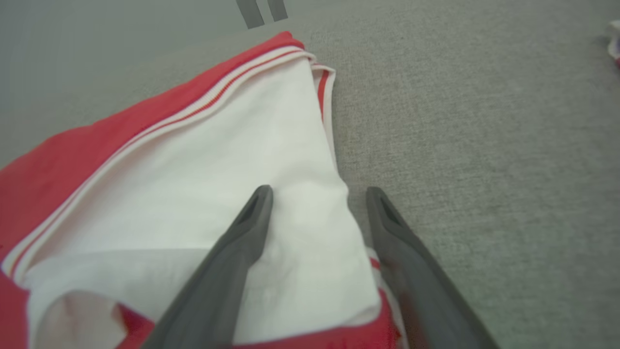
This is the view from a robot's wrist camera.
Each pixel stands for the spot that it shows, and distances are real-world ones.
Operator: Distance of the spot at column 133, row 31 relative to the spot at column 397, row 96? A rough figure will do. Say it as you would aloud.
Robot: sixty-eight centimetres
Operator: how far away is the spot at column 133, row 31 from the camera in this shot
A rough figure will do. Say it as you would aloud.
Robot: fifty-four centimetres
Operator: What's the camera's distance to the spot at column 538, row 46? A rough figure will do. Say it as you would aloud.
Robot: twelve centimetres
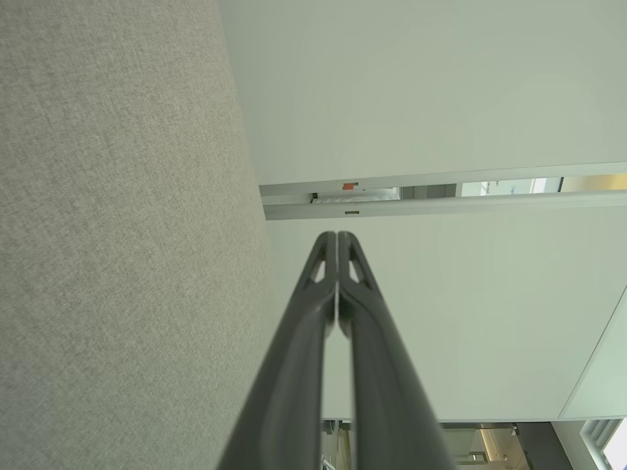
Operator: Distance of the spot at column 491, row 309 relative to the spot at column 461, row 232? A rough figure will do. Say it as you would aloud.
Robot: thirty-one centimetres
Operator: how far away is the spot at column 103, row 446 from the camera in this shot
A rough figure will do. Say it as you would aloud.
Robot: eighteen centimetres
Operator: What's the camera's distance to the spot at column 217, row 225? A rough figure will do. Say it as you would aloud.
Robot: thirty-one centimetres
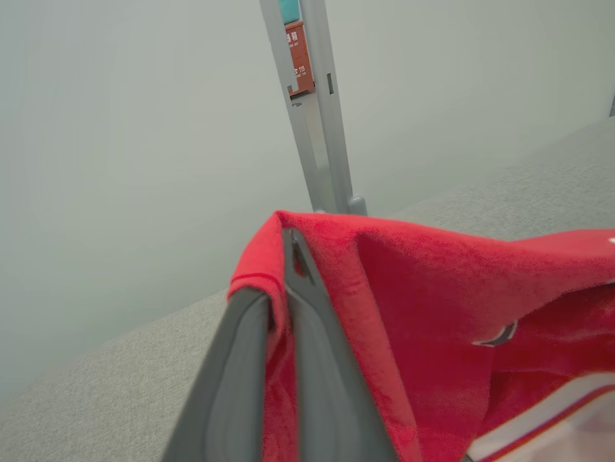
Operator: Distance of the spot at column 52, row 379 relative to the spot at column 85, row 412? A rough figure will do. Say it as you would aloud.
Robot: nine centimetres
Operator: how far away is the spot at column 52, row 379 from the camera in this shot
A rough figure will do. Say it as you would aloud.
Robot: thirty centimetres
Operator: What's the camera's distance to the spot at column 97, row 416? A rough figure will do. Say it as you would aloud.
Robot: twenty-five centimetres
